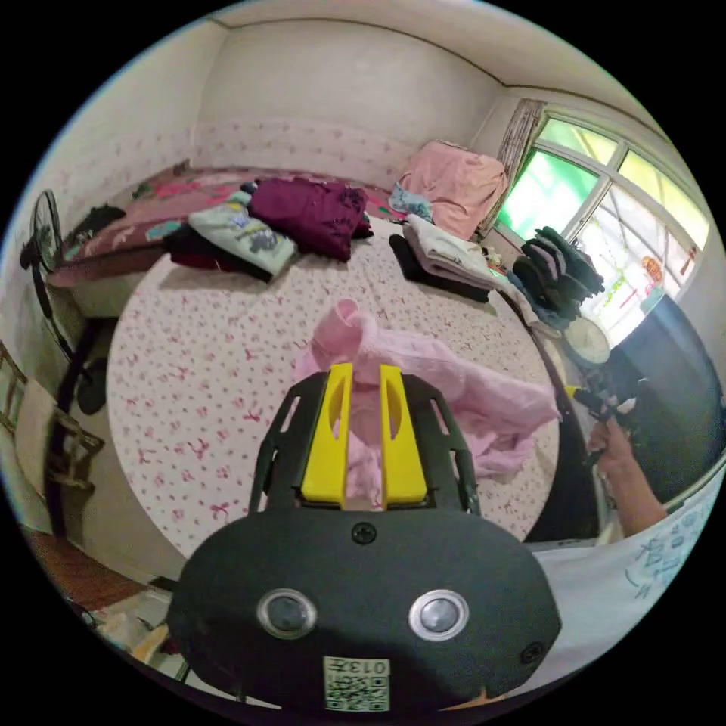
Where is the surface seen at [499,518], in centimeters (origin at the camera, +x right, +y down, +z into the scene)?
(23.8, 26.8, 27.7)

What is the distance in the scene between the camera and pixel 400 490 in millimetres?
62

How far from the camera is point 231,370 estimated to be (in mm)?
284

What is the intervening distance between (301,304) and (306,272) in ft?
0.387

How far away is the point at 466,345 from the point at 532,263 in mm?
623

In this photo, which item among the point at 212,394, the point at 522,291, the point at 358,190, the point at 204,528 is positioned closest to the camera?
the point at 204,528

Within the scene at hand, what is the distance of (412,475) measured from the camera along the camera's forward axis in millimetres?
67

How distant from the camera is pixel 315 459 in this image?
7.1 cm

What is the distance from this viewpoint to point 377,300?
48.3 centimetres

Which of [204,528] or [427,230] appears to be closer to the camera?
[204,528]

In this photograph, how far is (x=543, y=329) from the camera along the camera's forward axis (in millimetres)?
712

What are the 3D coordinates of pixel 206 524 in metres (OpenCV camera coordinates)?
(-0.189, 0.185, 0.166)

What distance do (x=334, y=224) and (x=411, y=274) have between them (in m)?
0.256

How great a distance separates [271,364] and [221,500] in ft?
0.675

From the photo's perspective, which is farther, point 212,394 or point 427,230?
point 427,230

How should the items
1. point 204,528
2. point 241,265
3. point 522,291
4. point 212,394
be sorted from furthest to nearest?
1. point 522,291
2. point 241,265
3. point 212,394
4. point 204,528

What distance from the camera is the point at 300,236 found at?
1.408 ft

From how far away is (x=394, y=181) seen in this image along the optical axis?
183.4cm

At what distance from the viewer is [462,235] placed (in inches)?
58.74

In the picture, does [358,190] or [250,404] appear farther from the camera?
[358,190]

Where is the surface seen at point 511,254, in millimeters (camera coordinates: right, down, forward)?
(1156, -904, 1317)

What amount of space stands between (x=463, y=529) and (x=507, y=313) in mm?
918

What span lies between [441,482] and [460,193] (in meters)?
2.035
